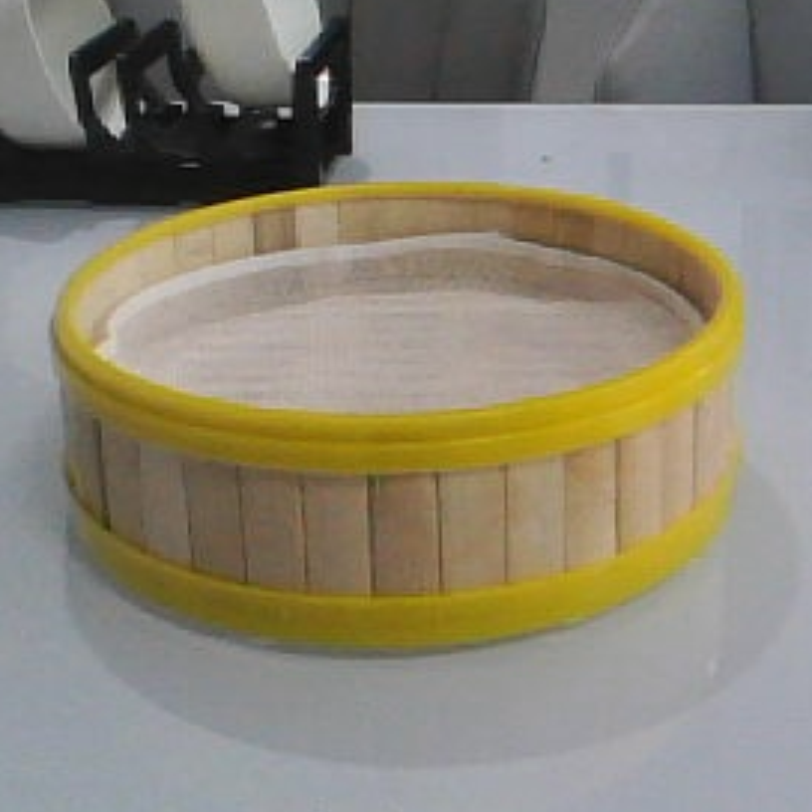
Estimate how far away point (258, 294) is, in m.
0.555
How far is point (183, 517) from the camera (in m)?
0.401
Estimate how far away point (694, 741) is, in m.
0.371
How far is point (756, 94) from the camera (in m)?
1.083
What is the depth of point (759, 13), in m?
1.079
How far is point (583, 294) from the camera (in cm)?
55.5
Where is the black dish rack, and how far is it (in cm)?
(132, 141), 75.5 cm
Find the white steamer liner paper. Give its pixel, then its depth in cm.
(389, 323), 54.6 cm
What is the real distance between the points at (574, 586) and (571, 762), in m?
0.057
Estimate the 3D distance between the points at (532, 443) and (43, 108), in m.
0.451
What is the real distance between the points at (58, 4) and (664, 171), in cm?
35.1
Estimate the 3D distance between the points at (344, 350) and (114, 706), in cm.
17.3
